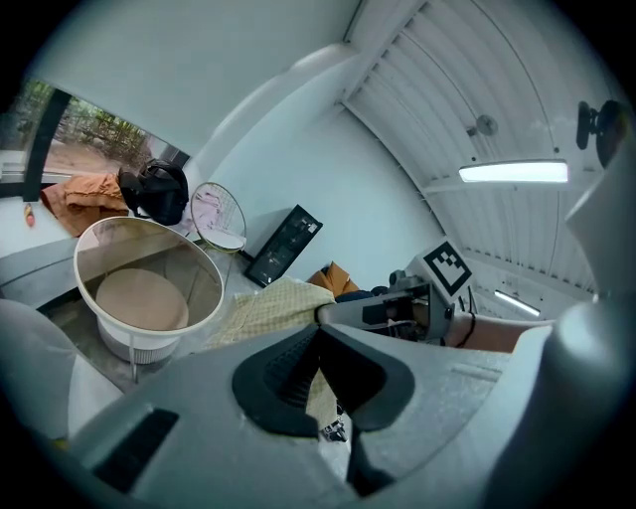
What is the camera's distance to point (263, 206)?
1.970 m

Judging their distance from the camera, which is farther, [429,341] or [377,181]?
[377,181]

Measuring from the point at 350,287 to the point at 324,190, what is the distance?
4.959ft

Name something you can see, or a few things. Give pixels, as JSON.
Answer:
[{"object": "cloth", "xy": [267, 303]}, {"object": "basket", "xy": [90, 239]}]

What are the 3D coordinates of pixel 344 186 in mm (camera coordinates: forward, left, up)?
(2134, -397, 922)

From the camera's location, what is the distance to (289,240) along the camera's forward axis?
1.744 metres

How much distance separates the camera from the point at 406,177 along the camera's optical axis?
2.310 m

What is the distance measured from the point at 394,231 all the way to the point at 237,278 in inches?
98.05

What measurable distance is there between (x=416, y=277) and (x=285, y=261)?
172.3 centimetres

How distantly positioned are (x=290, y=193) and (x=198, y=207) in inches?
54.20

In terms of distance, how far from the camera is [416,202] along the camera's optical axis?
2.449m

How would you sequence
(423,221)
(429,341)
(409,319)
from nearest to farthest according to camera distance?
(429,341) < (409,319) < (423,221)

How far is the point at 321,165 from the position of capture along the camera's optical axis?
200.5 cm

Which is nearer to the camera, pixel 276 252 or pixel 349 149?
pixel 276 252

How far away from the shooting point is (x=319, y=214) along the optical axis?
2147 mm

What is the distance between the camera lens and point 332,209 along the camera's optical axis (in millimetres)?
2170

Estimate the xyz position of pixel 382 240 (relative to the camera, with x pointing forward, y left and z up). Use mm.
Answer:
(2448, -1096, 140)

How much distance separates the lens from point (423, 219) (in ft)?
8.392
